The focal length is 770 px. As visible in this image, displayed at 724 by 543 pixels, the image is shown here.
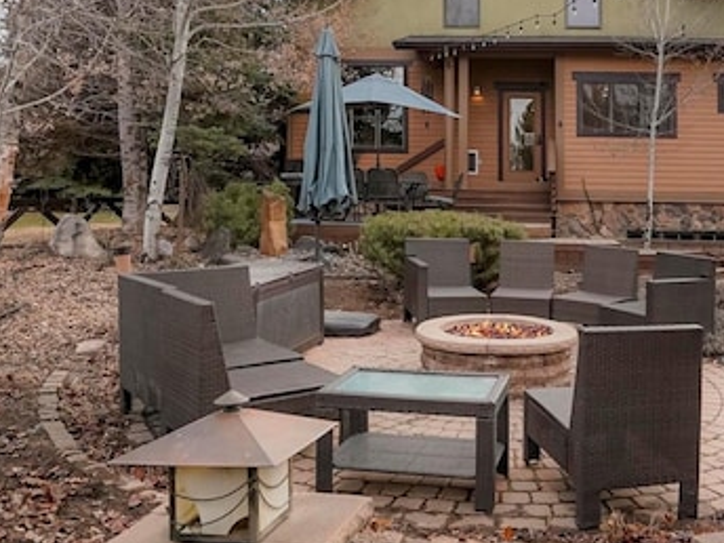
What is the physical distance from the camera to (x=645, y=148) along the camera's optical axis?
15.3 meters

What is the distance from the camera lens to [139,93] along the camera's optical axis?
13.1 metres

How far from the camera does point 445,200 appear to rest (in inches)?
554

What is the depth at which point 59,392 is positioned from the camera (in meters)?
5.39

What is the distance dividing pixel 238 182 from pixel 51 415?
9040mm

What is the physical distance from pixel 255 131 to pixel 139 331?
11118mm

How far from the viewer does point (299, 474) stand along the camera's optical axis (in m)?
4.18

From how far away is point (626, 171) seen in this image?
1539 centimetres

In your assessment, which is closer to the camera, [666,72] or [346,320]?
[346,320]

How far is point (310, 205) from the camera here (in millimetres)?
10054

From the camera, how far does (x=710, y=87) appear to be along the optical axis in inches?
595

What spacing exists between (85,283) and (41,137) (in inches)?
256

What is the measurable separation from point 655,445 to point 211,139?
11.3m

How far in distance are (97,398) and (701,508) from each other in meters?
3.82

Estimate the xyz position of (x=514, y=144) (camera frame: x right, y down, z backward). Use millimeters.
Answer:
(3506, -2929, -17257)

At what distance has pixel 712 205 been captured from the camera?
15.2 metres

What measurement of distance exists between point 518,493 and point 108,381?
3234 millimetres

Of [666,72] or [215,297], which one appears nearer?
[215,297]

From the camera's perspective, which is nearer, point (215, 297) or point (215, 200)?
point (215, 297)

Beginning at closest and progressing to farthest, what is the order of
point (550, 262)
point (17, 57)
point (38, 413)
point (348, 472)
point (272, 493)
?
point (272, 493) → point (348, 472) → point (38, 413) → point (17, 57) → point (550, 262)

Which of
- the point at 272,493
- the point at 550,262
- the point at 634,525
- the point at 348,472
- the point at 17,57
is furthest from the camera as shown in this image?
the point at 550,262

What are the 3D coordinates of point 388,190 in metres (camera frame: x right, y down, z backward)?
(0.49, -1.47, -13.76)

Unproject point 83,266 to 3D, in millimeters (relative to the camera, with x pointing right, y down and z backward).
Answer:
(-3783, -95, -10868)
